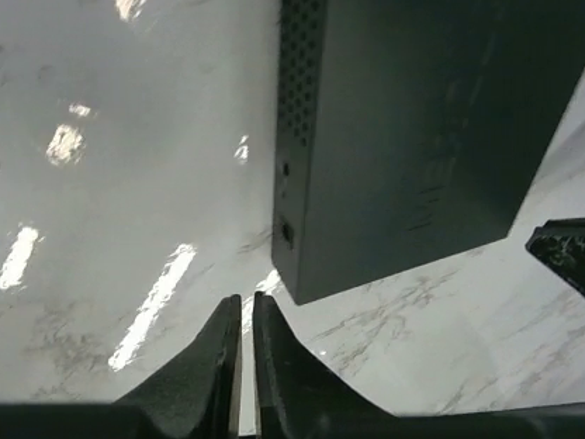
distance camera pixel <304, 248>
Around 186 mm.
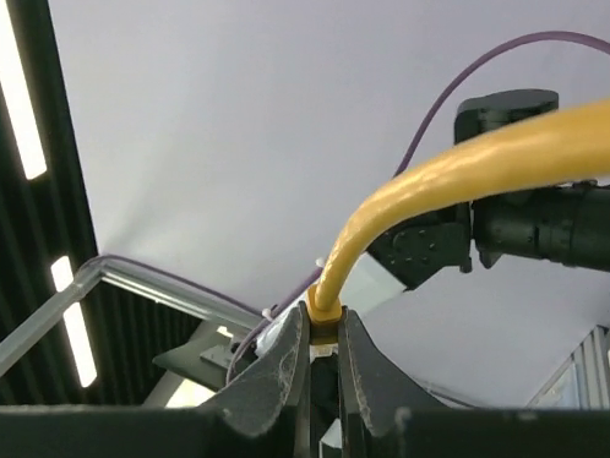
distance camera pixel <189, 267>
Around 958 mm.
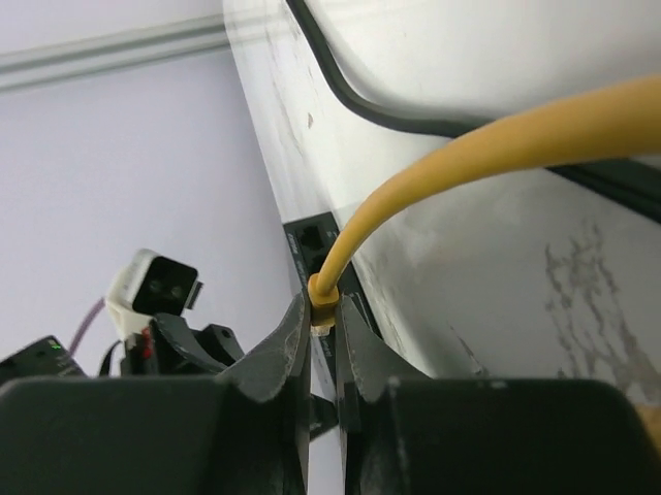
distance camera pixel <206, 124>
Around 501 mm.
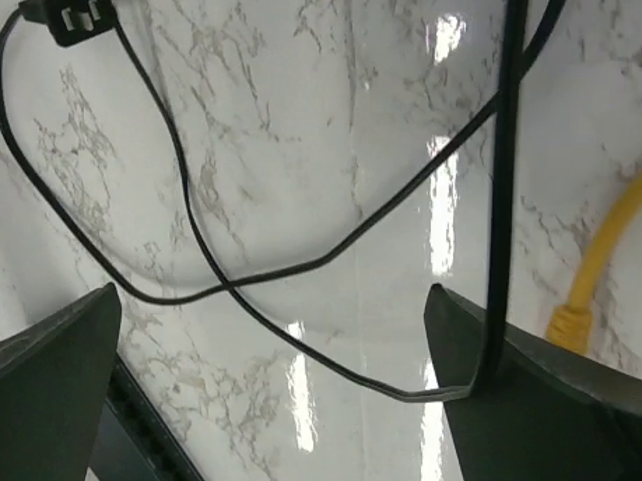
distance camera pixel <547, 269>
Around 178 mm.
